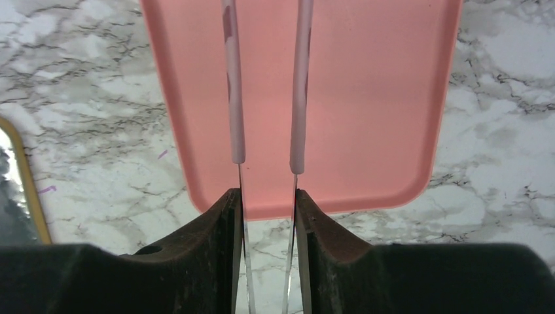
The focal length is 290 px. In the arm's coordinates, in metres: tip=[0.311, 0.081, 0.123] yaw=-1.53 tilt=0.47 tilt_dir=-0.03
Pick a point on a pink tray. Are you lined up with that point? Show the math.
Pink tray: at (382, 44)
Spot straight below the gripper: (269, 133)
Offset right in the image ~ 0.088 m
Offset up in the image ~ 0.070 m
Image right, in the arm's axes = (cos(yaw), sin(yaw)) = (cos(-1.53), sin(-1.53)) = (0.041, -0.999)
Image up, in the arm's axes = (-sin(yaw), cos(yaw)) = (0.999, 0.041)
Move = offset right * image right + offset up * image up = 0.088 * (0.041, -0.999) + 0.070 * (0.999, 0.041) = (0.074, -0.085) m
Target = tip + move = (0.311, 0.081) + (0.074, -0.085) = (0.385, -0.004) m
Length of the move = sqrt(0.074**2 + (-0.085)**2) = 0.113 m
Lined up (within 0.02 m)? 0.113 >= 0.02, so no
